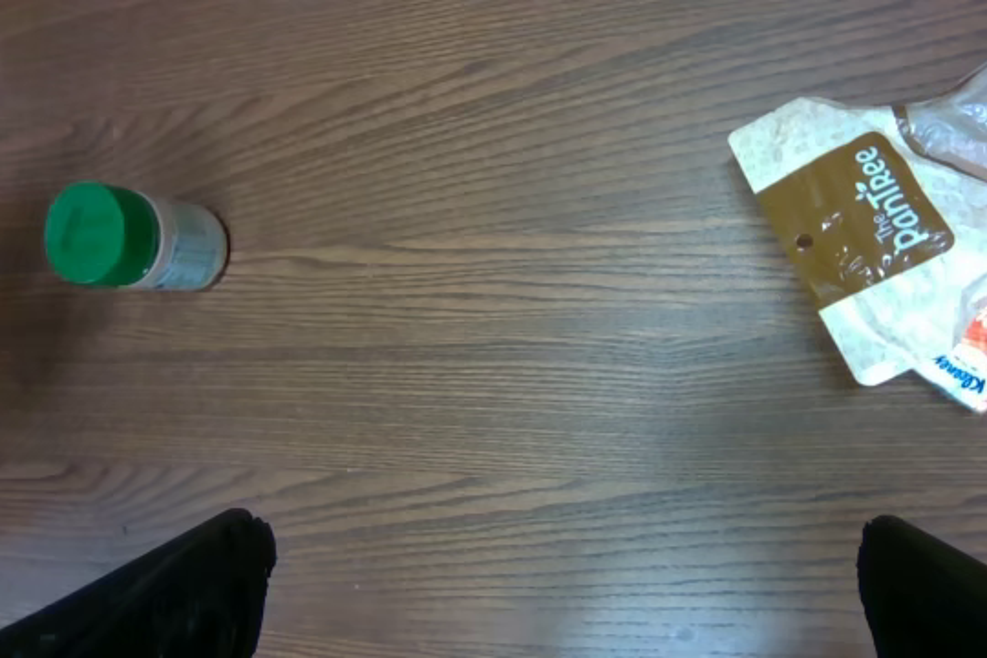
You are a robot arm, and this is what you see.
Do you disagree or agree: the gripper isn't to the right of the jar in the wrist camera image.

disagree

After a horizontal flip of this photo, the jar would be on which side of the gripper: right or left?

right

